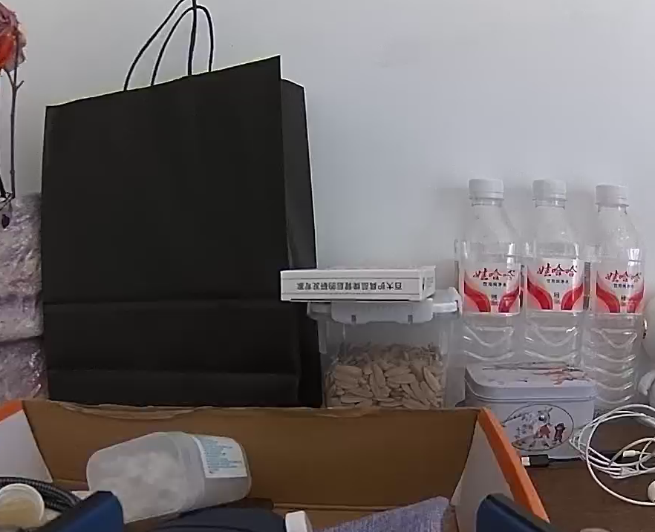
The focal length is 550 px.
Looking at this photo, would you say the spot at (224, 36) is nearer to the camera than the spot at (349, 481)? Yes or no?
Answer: No.
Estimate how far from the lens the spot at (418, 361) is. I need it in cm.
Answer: 43 cm.
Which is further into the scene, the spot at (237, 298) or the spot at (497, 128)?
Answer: The spot at (497, 128).
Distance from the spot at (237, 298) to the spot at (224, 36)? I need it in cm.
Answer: 30 cm.
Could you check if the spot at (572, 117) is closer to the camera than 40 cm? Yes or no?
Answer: No.
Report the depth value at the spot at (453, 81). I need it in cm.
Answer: 53 cm.
